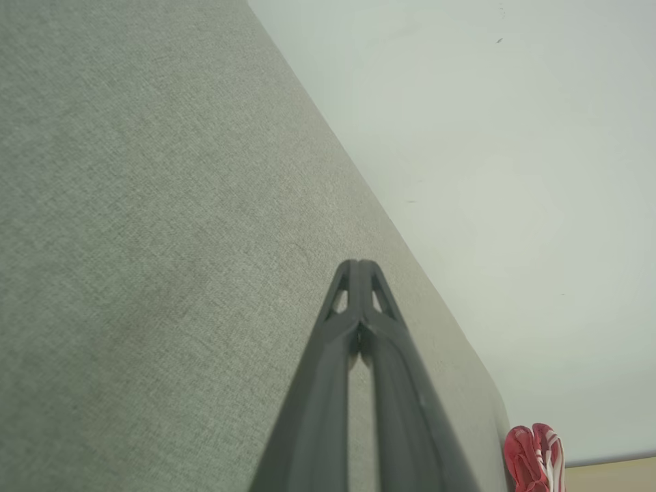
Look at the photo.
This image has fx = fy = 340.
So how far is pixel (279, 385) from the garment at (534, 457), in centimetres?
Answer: About 49.1 cm
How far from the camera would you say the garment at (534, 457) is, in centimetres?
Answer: About 46.0 cm
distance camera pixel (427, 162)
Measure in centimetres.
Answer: About 60.6 cm
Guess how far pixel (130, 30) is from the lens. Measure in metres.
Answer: About 0.218 m
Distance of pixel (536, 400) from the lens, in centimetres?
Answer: About 93.0 cm
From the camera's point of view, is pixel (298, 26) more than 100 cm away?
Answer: No
